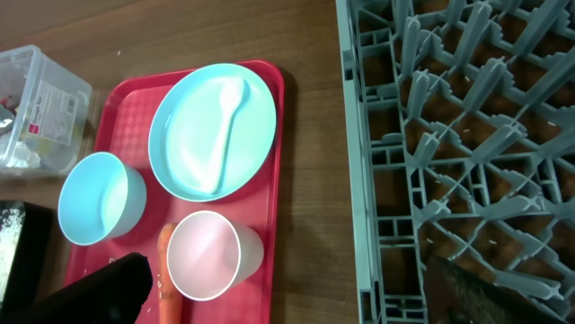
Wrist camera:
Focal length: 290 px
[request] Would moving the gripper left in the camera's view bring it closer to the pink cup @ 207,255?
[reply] yes
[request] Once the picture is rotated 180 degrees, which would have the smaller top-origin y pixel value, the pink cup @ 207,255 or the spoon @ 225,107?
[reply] the pink cup
